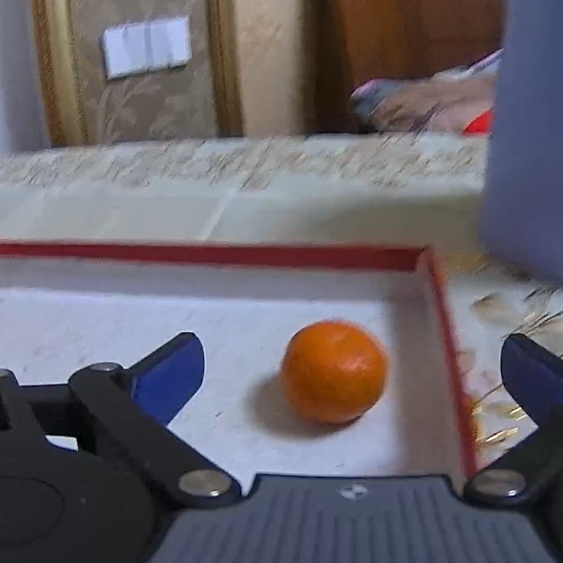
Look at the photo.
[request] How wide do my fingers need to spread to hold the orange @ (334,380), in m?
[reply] 0.044
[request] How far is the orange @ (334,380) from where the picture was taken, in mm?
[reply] 187
